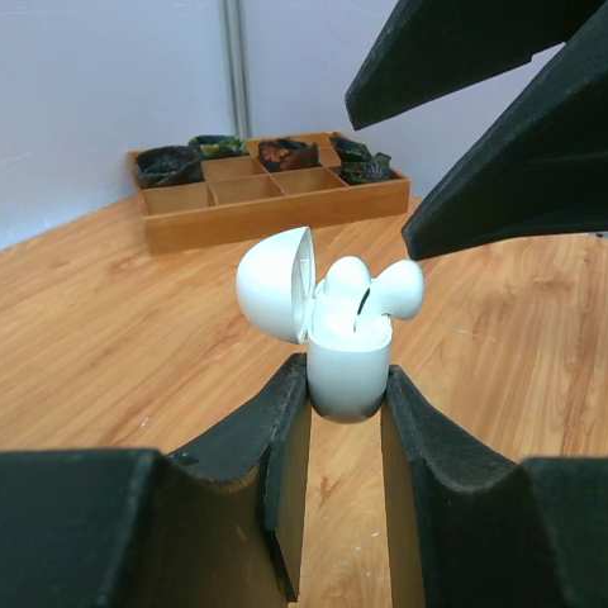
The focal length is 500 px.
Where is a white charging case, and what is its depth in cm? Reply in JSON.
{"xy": [280, 297], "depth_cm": 11.1}
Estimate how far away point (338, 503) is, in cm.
31.9
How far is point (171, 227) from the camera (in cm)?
56.9
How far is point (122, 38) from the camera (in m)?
0.676
